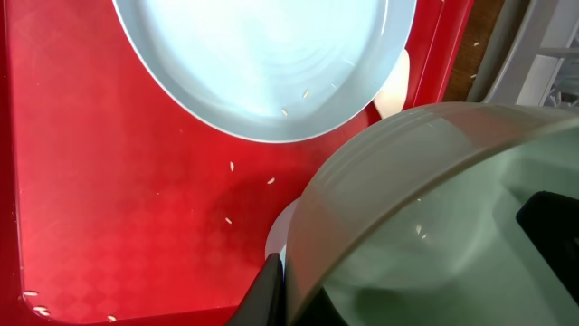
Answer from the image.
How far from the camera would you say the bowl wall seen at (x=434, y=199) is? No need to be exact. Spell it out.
One hundred twenty-two millimetres.

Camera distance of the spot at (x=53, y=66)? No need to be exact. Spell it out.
One hundred fifty-seven millimetres.

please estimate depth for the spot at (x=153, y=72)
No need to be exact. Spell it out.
One hundred fifty-seven millimetres.

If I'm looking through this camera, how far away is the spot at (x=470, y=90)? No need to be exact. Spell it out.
Two hundred seventy-three millimetres.

